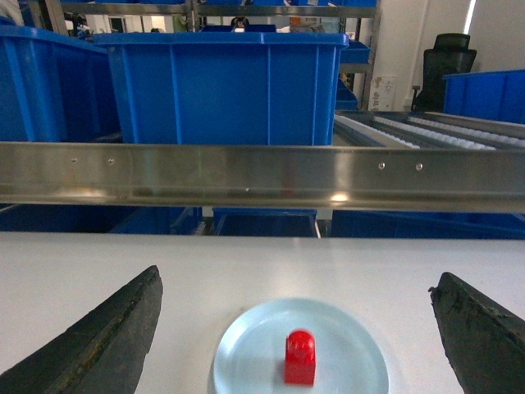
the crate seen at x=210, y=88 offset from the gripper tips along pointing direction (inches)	15.5
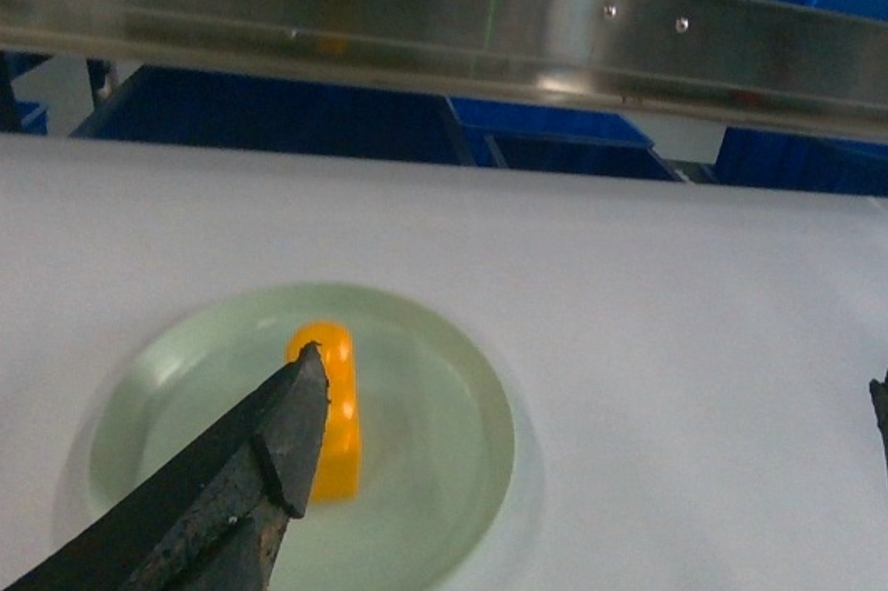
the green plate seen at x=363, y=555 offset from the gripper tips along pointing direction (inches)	3.8
